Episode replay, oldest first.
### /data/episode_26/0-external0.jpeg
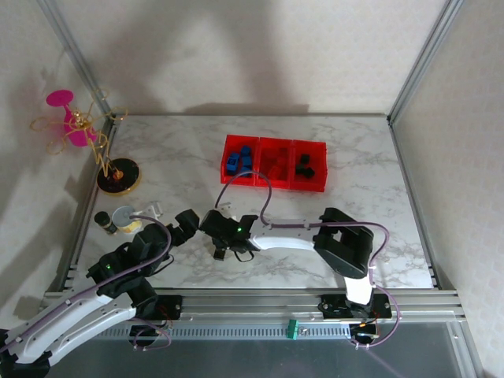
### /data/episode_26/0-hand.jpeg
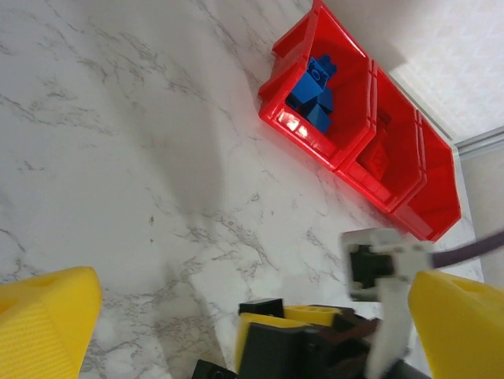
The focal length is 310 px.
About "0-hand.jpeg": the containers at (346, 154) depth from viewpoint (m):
0.374
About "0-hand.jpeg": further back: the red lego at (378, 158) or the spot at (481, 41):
spot at (481, 41)
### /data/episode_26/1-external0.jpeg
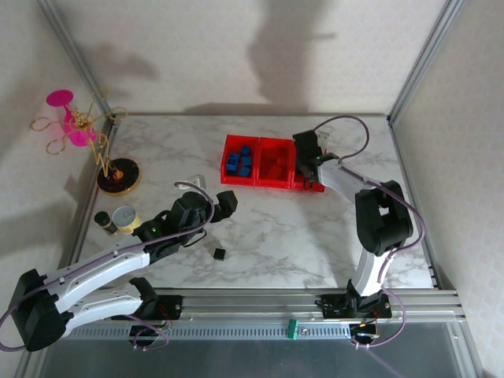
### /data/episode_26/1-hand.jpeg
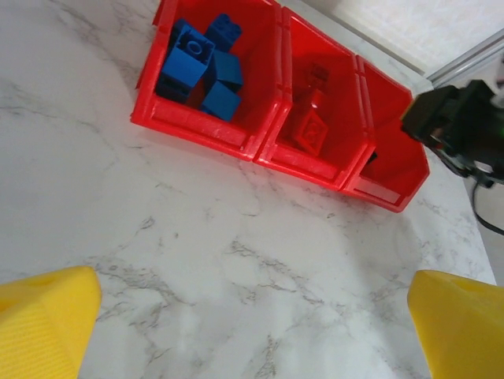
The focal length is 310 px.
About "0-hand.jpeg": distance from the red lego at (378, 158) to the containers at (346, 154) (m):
0.076
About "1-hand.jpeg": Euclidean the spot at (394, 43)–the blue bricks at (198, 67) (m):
0.581
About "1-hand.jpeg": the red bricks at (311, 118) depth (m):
0.352
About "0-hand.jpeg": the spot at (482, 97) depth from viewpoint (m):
0.721
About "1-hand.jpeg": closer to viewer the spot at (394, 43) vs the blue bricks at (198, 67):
blue bricks at (198, 67)
